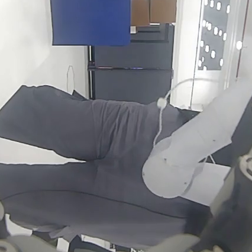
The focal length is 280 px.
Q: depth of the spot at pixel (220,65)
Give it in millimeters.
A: 6909 mm.
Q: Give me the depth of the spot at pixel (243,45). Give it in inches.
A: 268.8 in.
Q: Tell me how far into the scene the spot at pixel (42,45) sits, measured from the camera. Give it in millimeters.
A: 594 mm.
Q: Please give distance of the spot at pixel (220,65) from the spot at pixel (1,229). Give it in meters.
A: 7.373 m.
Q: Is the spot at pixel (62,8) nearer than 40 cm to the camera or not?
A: Nope.
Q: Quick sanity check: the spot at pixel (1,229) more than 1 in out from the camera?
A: Yep.
